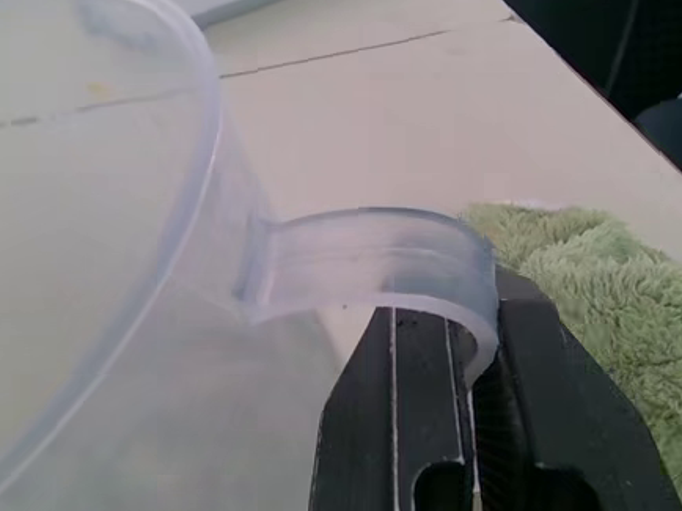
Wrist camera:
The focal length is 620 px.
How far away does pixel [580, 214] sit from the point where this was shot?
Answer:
13.2 centimeters
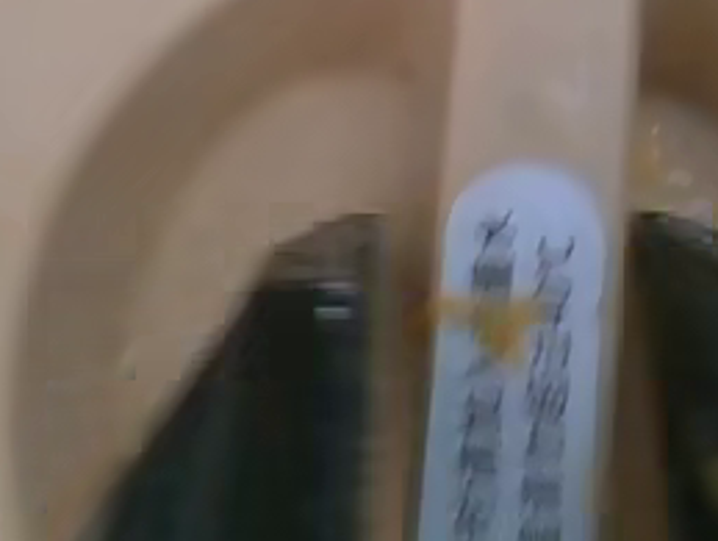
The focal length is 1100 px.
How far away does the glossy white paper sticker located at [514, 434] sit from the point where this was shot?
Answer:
8.4 centimeters
